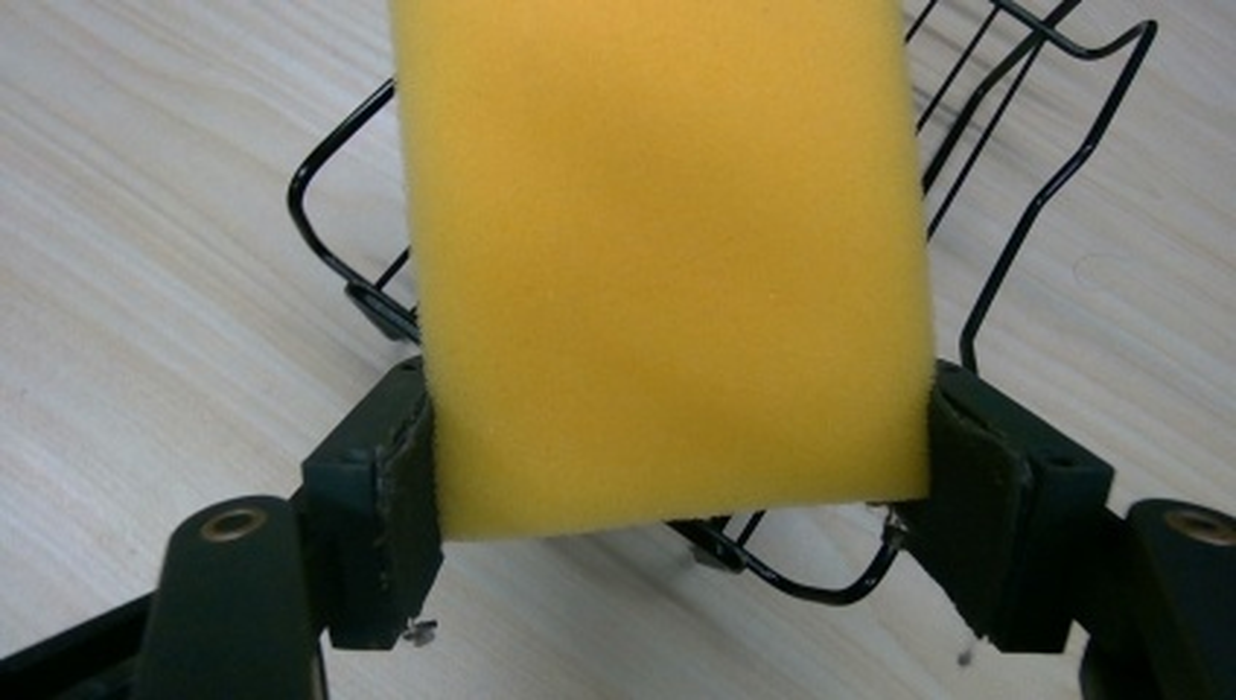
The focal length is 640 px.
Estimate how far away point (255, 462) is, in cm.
17.2
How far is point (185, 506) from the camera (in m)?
0.167
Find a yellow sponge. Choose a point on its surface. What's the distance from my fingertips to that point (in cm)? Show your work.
Where the fingertips would meet: at (667, 386), depth ≈ 11.2 cm
Yellow sponge: at (671, 258), depth ≈ 8.1 cm
Ahead = object depth - fingertip depth = 8.1 - 11.2 = -3.1 cm
Right of the fingertips ≈ -0.2 cm
Down from the fingertips ≈ -1.8 cm
Straight-line distance = √(ahead² + right² + down²) = √((-3.1)² + (-0.2)² + (-1.8)²) = 3.6 cm
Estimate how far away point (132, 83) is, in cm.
20.3
